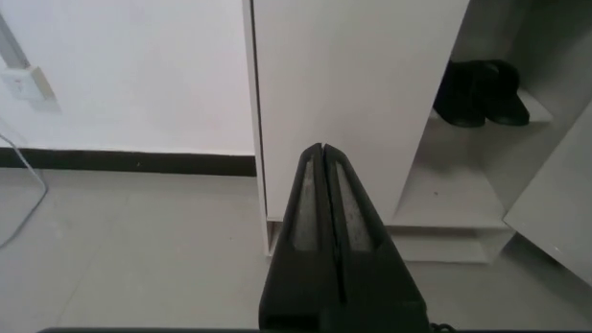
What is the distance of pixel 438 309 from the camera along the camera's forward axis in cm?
72.0

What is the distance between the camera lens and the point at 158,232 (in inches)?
33.65

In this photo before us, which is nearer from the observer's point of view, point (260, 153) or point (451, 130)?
point (260, 153)

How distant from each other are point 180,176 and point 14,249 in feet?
1.478

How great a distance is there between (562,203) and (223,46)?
30.85 inches

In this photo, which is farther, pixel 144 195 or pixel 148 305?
pixel 144 195

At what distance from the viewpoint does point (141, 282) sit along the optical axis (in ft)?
2.467

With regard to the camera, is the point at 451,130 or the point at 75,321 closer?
the point at 75,321

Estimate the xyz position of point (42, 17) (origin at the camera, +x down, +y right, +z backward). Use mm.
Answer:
(-343, -585, -724)

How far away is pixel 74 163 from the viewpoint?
39.30 inches

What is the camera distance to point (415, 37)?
426 millimetres

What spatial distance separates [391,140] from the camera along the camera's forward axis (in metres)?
0.542

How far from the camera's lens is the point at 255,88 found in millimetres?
471

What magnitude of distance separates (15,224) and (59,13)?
583 millimetres

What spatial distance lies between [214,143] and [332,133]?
51.0 cm

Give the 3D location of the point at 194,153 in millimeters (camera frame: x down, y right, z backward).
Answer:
(-41, -313, -963)

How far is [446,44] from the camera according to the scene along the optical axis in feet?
1.410
